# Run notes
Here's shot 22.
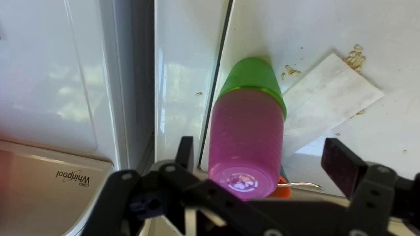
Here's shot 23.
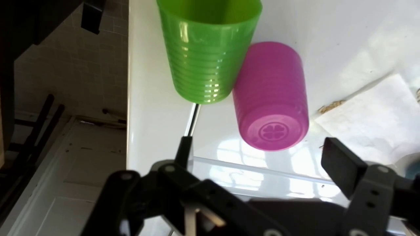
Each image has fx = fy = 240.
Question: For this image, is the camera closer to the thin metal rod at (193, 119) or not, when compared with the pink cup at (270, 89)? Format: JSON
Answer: {"answer": false}

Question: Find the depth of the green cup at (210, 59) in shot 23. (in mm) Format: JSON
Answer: {"answer_mm": 171}

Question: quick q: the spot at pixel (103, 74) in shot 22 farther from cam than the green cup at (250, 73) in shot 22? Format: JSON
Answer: {"answer": true}

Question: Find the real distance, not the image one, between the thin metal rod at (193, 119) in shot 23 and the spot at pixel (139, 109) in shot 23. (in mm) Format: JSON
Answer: {"answer_mm": 69}

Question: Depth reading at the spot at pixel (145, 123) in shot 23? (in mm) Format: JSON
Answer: {"answer_mm": 323}

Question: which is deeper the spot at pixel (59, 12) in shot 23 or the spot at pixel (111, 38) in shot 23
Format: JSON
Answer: {"answer": "spot at pixel (111, 38) in shot 23"}

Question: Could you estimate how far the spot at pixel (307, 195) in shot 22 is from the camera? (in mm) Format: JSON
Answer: {"answer_mm": 466}

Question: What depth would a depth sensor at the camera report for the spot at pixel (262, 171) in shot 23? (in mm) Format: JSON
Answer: {"answer_mm": 405}

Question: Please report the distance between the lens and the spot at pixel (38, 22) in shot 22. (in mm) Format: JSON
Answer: {"answer_mm": 307}

